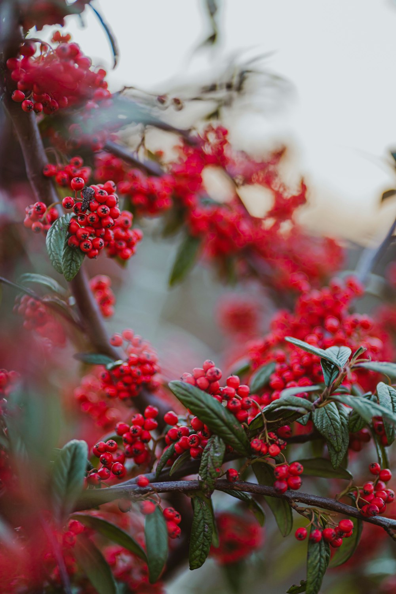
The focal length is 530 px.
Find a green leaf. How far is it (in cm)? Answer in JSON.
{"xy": [67, 477], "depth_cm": 28.4}
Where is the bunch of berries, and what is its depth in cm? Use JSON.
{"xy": [56, 78], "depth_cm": 31.9}
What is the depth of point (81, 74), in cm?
32.9
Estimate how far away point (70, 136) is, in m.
0.38
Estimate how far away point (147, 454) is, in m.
0.35
